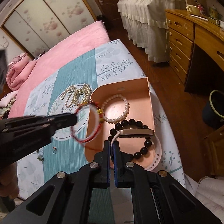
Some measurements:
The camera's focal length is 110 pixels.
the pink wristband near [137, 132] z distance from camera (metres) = 0.115
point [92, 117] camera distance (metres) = 0.226
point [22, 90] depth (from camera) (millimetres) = 1174
